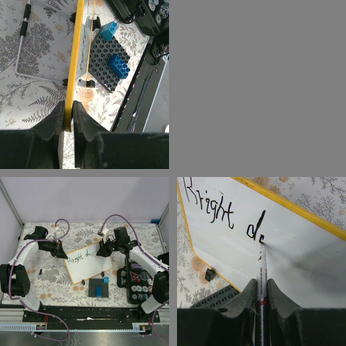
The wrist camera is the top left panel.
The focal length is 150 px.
the surface at <122, 25> depth (from camera): 17.8 in.
the surface at <119, 26> minus the surface at <32, 107> depth: 6.4 in.
3D distance between the surface at <32, 107> and the whiteboard at pixel <72, 63>: 7.5 in.
